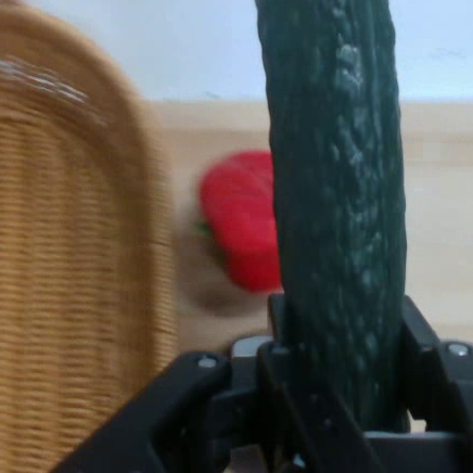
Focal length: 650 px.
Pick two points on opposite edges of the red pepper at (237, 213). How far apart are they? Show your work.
Actual size ≈ 7.9 cm
Edge pixels: (233, 155), (243, 287)
Apparent size = √((243 - 233)² + (287 - 155)²) = 132 px
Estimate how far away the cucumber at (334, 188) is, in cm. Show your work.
Actual size ≈ 2.8 cm
Edge pixels: (274, 195), (403, 182)
Apparent size = √((403 - 274)² + (195 - 182)²) = 130 px
Distance = focal length · actual size / apparent size = 650 · 2.8 / 130 = 14.0 cm
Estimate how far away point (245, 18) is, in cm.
45.0
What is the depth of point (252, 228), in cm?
34.2
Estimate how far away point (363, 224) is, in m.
0.138
